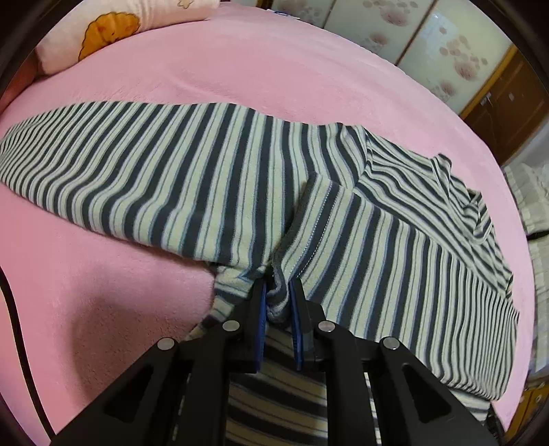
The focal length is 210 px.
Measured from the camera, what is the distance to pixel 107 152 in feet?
0.418

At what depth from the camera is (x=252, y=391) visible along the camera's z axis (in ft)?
0.279

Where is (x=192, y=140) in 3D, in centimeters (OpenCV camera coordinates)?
(-6.5, -7.4, 15.0)

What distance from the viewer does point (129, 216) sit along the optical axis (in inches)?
4.16

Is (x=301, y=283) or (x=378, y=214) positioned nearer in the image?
(x=301, y=283)

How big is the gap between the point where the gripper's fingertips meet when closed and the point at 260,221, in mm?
42

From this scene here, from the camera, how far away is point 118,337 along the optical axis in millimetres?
84

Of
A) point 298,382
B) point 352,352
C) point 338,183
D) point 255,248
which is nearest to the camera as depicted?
point 352,352

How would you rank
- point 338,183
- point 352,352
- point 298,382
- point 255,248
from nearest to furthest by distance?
point 352,352 → point 298,382 → point 255,248 → point 338,183

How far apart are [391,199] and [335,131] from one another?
8.4 centimetres

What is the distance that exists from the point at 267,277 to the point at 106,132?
0.193 meters

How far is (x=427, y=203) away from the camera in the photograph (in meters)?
0.172

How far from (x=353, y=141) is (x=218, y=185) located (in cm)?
13.2

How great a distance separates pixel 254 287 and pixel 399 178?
0.169 metres

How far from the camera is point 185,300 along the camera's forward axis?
0.103 metres

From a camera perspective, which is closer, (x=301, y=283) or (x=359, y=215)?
(x=301, y=283)

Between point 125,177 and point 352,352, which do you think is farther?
point 125,177

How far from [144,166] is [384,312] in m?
0.196

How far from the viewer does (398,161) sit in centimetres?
19.1

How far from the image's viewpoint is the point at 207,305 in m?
0.106

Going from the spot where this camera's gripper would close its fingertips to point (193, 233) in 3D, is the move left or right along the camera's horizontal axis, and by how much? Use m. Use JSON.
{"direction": "left", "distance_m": 0.045}

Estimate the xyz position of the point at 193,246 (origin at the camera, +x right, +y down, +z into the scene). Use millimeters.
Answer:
(-44, 8, 110)

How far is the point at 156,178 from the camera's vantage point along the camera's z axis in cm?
12.8

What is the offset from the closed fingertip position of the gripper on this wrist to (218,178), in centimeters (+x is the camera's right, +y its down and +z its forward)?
(-3.7, -7.2, 0.8)

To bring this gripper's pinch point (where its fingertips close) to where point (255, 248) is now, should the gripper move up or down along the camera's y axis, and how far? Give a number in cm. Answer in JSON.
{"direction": "up", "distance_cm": 2.6}

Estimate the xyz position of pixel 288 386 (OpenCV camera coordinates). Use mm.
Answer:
(8, 81, 89)

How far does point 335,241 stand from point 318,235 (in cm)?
1.2
